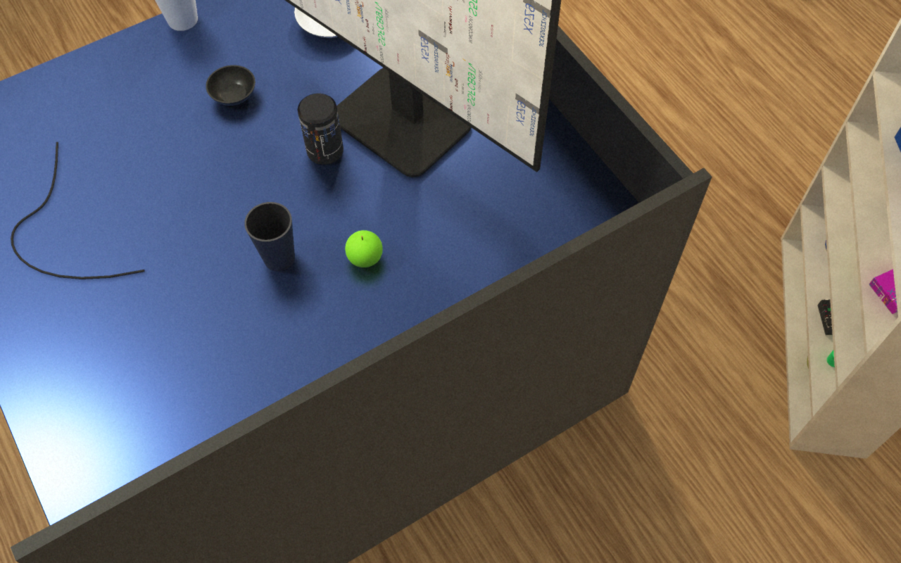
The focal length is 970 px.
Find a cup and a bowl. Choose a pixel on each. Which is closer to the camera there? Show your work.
Cup: at (271, 227), depth ≈ 159.1 cm
Bowl: at (230, 84), depth ≈ 180.5 cm
Comparison: 159.1 < 180.5
Closer to the camera: cup
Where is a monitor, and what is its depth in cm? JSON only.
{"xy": [448, 66], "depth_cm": 151.6}
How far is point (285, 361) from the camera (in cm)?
152.8
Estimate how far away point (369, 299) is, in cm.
158.2
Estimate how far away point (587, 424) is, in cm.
215.5
